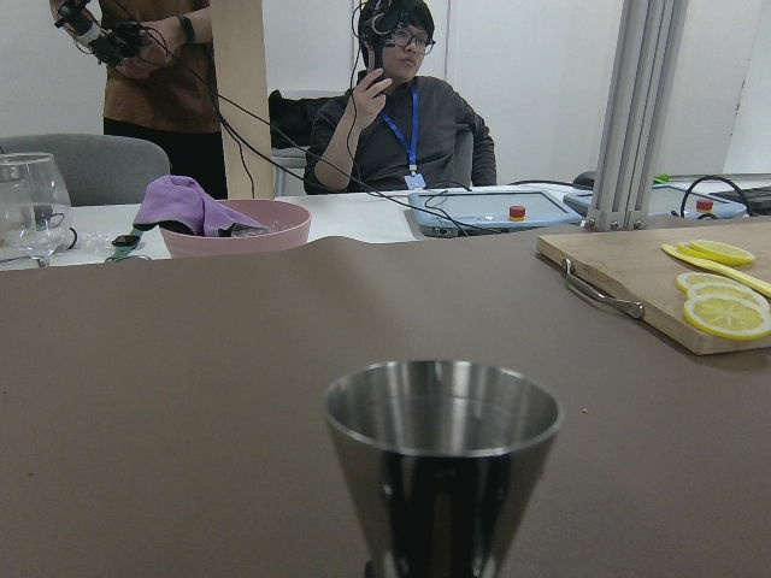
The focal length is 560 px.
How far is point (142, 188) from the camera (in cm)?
119.3
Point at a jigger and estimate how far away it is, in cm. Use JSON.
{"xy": [442, 442], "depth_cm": 20.5}
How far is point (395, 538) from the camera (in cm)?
16.9
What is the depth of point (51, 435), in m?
0.308
